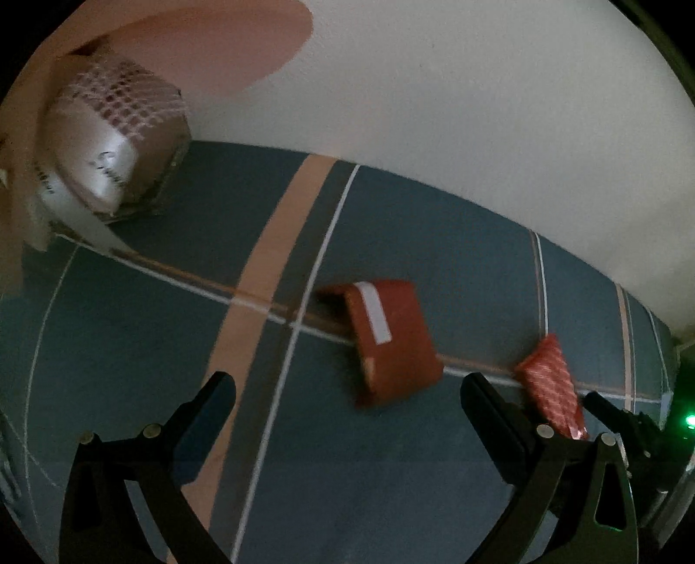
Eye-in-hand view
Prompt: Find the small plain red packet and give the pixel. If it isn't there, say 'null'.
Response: <391, 343>

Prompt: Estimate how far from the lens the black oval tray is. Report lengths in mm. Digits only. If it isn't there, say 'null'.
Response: null

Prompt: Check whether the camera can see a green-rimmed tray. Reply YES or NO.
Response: NO

